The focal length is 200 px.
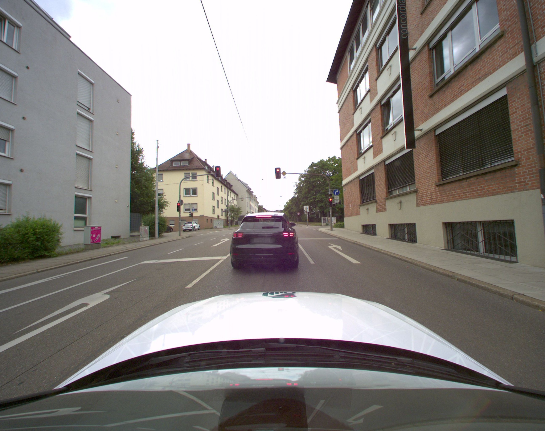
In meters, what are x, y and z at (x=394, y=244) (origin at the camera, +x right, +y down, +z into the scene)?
(5.52, 1.37, 9.51)

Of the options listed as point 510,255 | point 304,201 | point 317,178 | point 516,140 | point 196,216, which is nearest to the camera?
point 516,140

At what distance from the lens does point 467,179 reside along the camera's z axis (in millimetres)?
6898

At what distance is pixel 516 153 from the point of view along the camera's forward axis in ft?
17.9

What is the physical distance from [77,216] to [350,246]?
1726 cm

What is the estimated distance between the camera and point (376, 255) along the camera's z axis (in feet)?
26.1

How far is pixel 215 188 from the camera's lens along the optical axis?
147 ft

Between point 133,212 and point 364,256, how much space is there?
2135cm

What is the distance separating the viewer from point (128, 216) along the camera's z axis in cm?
1770

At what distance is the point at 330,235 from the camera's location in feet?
53.2

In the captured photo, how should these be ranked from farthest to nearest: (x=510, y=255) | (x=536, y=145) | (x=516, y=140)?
1. (x=510, y=255)
2. (x=516, y=140)
3. (x=536, y=145)

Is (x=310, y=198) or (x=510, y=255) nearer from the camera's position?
(x=510, y=255)

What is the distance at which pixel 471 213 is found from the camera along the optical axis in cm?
680

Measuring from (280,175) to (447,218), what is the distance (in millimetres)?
13626

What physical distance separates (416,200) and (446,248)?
260 cm

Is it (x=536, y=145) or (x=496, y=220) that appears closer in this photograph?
(x=536, y=145)

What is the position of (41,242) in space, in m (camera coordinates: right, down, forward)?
(-10.12, 1.19, 8.77)

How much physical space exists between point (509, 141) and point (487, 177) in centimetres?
106

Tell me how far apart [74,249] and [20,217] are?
117 inches

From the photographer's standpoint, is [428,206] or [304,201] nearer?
[428,206]

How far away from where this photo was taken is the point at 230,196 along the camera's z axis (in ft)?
193

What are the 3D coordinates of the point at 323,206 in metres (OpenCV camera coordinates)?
(9.73, -1.48, 41.81)

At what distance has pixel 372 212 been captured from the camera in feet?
45.8
